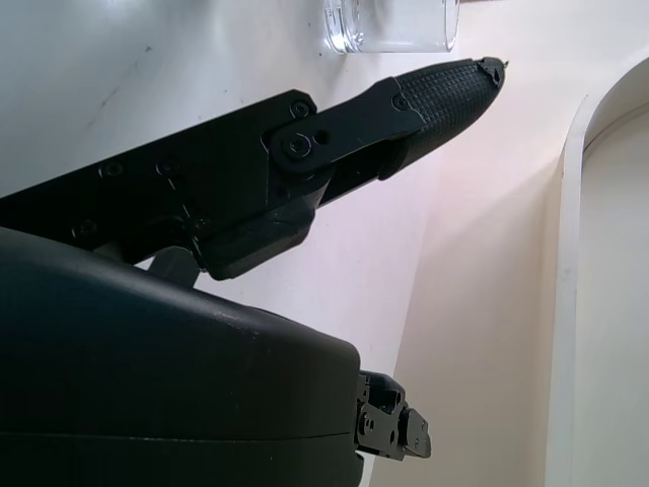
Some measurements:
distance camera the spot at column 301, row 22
250 millimetres.
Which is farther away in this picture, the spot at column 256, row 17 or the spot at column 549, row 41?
The spot at column 549, row 41.
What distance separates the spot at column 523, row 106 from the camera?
841 millimetres.
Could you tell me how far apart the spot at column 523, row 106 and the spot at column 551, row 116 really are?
59 millimetres.
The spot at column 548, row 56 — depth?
847 millimetres.
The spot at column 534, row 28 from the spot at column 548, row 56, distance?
75 millimetres.
